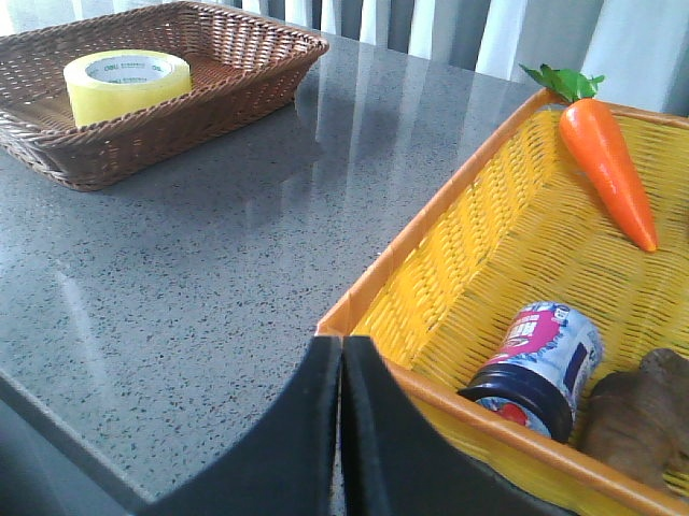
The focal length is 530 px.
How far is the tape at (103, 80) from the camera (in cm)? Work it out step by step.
Real size ~ 11.4 cm
Edge pixels: (69, 94), (188, 64)
Size in the image = sqrt((188 - 69)**2 + (94 - 64)**2) = 123 px
Distance from the camera = focal length * real size / size in the image = 530 * 11.4 / 123 = 49.1 cm
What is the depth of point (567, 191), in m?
0.47
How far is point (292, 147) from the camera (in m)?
0.53
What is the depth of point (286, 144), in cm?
53.7
